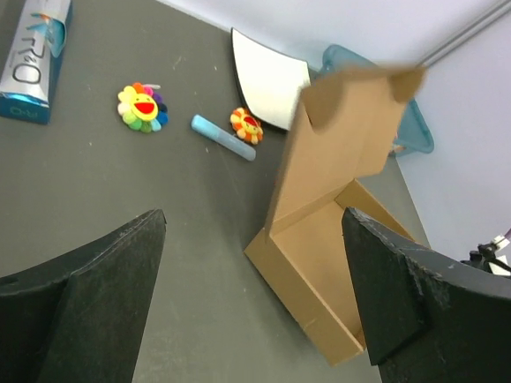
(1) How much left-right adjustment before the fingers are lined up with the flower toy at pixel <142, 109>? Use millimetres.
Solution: Something like 149 mm to the left.
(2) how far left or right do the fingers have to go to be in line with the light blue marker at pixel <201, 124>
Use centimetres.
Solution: Maybe 7.6 cm to the left.
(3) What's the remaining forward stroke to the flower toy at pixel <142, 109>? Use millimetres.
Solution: 281 mm ahead.
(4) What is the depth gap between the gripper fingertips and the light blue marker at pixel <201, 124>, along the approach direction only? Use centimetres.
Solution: 30.6 cm in the pointing direction.
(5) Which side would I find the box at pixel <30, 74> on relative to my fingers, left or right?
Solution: Left, as far as I can tell.
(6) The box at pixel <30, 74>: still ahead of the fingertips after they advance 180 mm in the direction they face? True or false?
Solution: True.
